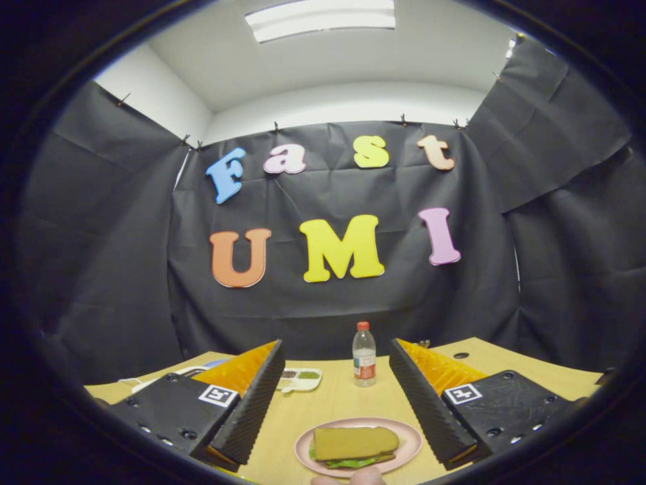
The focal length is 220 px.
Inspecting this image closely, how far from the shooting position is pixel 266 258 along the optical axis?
3.187 feet

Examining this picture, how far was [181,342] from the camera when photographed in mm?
811

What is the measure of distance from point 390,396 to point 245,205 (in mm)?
1092

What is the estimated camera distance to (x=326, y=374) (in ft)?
1.923

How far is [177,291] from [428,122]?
1877 millimetres

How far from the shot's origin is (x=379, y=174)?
1035 millimetres

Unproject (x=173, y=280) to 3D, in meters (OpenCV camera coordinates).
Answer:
(-0.765, 0.212, 0.884)

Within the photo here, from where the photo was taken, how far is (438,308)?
0.850m

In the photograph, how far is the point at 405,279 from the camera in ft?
2.929

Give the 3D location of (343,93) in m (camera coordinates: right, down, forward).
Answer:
(0.126, -1.404, 1.355)

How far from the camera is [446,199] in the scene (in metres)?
0.944

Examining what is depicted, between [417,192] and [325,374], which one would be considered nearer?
[325,374]

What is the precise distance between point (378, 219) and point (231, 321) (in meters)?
0.879

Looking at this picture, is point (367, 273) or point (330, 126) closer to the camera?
point (367, 273)

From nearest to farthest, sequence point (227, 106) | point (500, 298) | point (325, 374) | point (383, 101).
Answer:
point (325, 374) → point (500, 298) → point (383, 101) → point (227, 106)

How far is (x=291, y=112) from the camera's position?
1350mm

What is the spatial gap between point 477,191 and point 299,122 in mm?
1192
